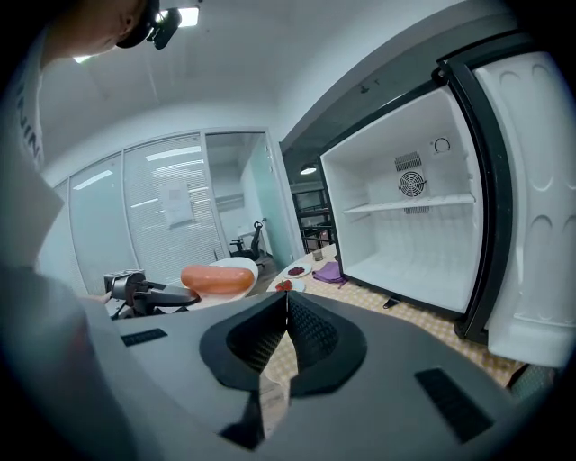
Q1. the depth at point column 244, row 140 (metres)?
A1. 1.764 m, roughly.

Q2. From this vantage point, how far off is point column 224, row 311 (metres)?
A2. Maybe 0.070 m.

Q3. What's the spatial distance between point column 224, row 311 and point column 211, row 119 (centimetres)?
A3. About 208.6 cm.

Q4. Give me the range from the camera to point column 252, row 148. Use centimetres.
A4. Point column 252, row 148 sits about 203.5 cm away.

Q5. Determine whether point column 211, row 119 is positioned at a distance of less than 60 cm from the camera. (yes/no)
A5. No.

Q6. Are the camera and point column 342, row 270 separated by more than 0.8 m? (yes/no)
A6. No.

